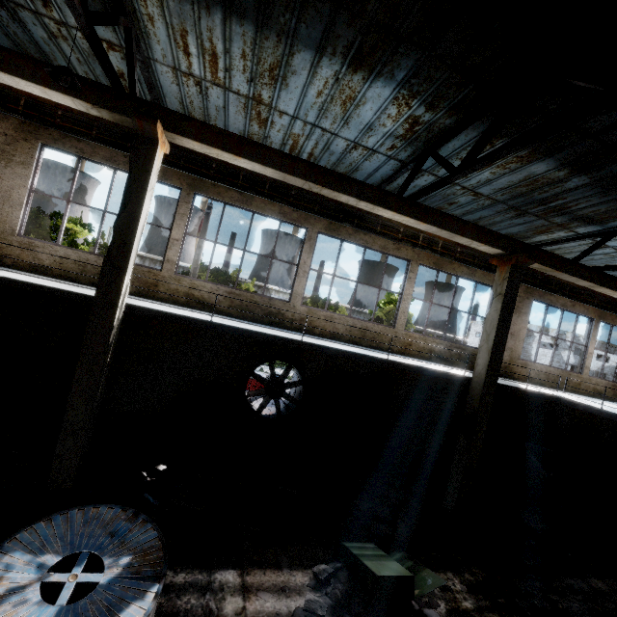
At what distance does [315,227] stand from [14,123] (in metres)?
8.71

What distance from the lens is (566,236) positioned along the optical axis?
10.9m

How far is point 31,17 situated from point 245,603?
12.1m

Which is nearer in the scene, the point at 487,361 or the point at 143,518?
the point at 143,518

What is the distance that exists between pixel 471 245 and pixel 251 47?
288 inches

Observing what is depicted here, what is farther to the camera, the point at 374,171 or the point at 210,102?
the point at 374,171

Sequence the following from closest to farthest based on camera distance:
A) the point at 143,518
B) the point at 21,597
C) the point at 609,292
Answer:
the point at 21,597, the point at 143,518, the point at 609,292

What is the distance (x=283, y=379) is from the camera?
10.4 meters

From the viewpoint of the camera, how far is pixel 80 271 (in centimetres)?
883

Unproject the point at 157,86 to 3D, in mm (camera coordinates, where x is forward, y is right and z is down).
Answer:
(7898, -3863, -5689)

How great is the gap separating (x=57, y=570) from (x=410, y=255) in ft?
38.0

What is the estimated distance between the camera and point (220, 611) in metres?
4.75

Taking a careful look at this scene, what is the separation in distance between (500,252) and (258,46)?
7.94 meters

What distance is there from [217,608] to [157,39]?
10498mm

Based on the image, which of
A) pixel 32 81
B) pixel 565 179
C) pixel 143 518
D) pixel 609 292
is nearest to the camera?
pixel 143 518

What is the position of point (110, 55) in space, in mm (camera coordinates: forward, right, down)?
(7188, -4616, -5896)

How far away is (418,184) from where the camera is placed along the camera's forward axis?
31.9 feet

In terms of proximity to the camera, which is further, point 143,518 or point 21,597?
point 143,518

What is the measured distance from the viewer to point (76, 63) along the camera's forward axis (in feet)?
25.4

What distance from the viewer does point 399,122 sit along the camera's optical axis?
718 centimetres

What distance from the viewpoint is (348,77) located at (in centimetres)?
623

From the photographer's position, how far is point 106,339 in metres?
6.35

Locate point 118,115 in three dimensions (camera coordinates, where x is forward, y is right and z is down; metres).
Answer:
(6.29, -3.88, -3.94)
